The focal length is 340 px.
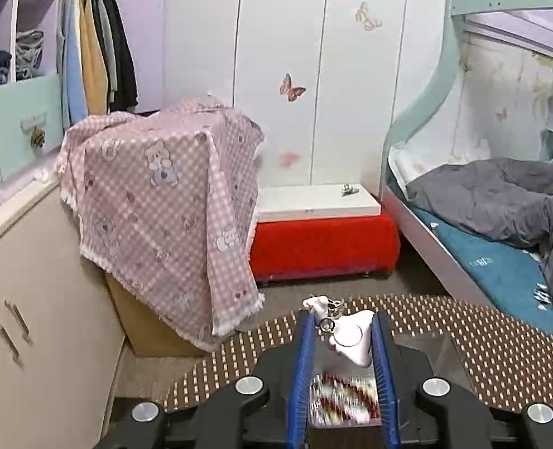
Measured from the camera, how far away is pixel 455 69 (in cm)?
148.4

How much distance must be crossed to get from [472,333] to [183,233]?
81.0 cm

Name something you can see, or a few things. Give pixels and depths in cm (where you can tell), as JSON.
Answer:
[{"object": "clear jewelry box", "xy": [344, 402]}, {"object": "brown dotted round table", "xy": [508, 366], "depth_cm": 31.3}]

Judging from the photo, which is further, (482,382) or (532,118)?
(532,118)

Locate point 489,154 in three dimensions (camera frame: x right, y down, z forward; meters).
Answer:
(1.226, -0.428, 1.709)

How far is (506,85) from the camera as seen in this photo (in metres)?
1.523

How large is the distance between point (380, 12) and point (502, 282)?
132.8cm

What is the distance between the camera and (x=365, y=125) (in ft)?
5.371

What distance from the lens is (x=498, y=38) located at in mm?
1386

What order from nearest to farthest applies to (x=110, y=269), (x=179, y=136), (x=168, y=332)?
(x=179, y=136) < (x=110, y=269) < (x=168, y=332)

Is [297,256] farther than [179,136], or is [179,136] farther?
[297,256]

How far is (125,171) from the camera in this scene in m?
0.915

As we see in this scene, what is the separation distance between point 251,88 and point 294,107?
0.226 m

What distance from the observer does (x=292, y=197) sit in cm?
161.8

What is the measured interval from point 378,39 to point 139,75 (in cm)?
111.7

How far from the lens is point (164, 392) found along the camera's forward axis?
1.097 meters

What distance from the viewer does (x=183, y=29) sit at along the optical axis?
1.365m

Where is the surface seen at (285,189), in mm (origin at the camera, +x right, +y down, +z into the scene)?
(43, -175, 1716)
